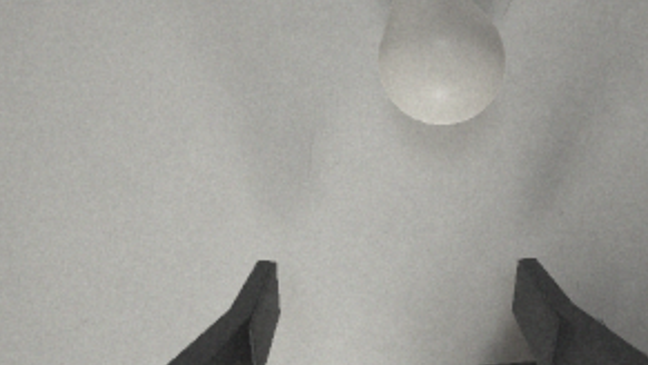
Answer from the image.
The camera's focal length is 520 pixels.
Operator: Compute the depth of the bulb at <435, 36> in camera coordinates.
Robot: Roughly 12 centimeters.
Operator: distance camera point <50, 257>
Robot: Depth: 20 centimeters.
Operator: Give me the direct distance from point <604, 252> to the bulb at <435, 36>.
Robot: Straight line: 11 centimeters.
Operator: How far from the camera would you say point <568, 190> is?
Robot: It's 17 centimeters away.
